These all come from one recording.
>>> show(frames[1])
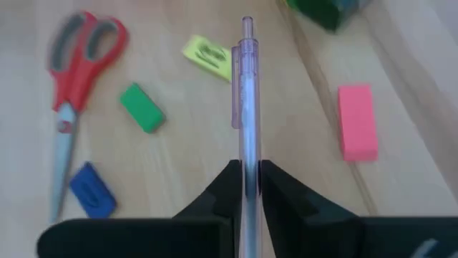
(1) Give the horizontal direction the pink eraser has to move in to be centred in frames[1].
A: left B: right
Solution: A
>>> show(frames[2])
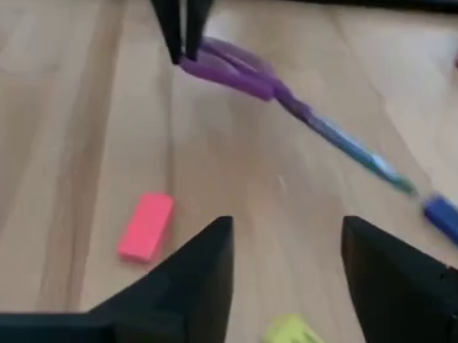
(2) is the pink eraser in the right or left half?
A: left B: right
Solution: A
